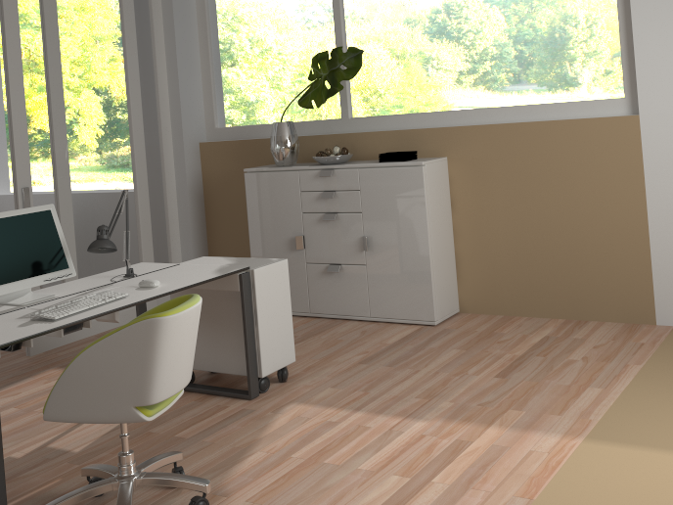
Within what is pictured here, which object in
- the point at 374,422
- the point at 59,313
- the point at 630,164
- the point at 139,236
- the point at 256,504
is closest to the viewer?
the point at 256,504

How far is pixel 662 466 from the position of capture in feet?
11.5

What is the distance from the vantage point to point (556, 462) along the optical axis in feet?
11.9

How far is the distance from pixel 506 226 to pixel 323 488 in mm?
2764

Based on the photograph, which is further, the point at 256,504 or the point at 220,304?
the point at 220,304

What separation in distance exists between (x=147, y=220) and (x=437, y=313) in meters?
2.46

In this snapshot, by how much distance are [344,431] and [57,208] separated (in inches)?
119

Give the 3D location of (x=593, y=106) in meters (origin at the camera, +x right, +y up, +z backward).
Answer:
(1.66, 0.93, -5.45)

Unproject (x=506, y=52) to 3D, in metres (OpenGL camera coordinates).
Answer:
(1.16, 1.35, -5.71)

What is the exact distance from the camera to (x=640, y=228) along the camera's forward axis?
5.36 meters

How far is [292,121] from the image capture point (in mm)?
6406

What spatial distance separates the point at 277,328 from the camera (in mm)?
4840

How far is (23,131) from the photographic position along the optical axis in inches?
230

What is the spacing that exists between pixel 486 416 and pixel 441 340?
1.35 m

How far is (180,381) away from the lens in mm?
3348

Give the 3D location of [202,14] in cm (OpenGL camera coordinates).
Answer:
(-113, 199, -706)

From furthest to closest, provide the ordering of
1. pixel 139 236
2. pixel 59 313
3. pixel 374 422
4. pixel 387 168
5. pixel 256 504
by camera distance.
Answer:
pixel 139 236 → pixel 387 168 → pixel 374 422 → pixel 59 313 → pixel 256 504

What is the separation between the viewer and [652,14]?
16.5ft

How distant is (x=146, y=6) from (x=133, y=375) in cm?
439

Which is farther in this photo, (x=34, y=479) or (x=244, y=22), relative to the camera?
(x=244, y=22)

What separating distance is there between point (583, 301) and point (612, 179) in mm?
825

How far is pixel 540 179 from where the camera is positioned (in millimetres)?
5647
